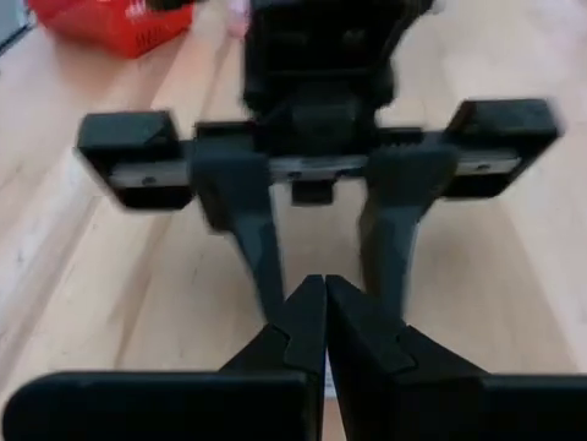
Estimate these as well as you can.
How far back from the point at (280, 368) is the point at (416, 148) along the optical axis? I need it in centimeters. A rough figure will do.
9
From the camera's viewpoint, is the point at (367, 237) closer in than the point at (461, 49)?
Yes.
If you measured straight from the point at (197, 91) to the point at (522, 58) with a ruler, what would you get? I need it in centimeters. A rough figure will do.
27
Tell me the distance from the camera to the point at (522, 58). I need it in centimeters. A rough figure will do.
33
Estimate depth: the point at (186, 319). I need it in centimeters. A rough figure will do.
18
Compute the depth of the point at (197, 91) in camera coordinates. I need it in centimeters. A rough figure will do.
32
